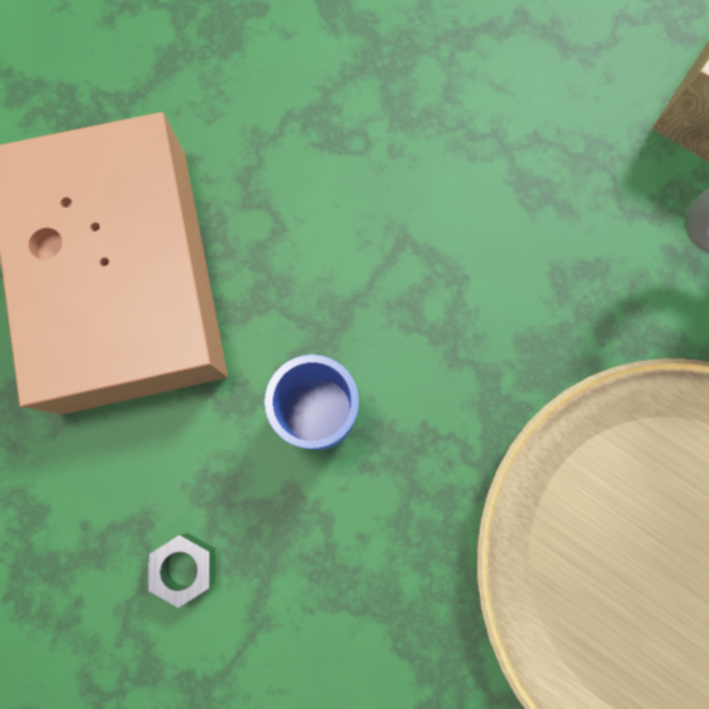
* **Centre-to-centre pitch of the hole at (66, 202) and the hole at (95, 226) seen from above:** 18 mm
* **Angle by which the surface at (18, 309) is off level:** 0°
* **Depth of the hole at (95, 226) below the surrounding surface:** 6 mm
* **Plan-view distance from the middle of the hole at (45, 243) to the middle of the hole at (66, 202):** 20 mm
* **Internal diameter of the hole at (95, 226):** 4 mm
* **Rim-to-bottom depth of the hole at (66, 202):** 5 mm
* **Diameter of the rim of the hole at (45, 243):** 15 mm
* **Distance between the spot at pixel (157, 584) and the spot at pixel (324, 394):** 109 mm
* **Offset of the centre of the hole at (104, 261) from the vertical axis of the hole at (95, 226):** 17 mm
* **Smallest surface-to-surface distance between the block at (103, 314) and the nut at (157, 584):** 66 mm
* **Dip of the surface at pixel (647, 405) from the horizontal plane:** 13°
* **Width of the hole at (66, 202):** 5 mm
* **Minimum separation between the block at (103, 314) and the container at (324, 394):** 28 mm
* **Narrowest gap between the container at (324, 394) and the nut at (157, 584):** 59 mm
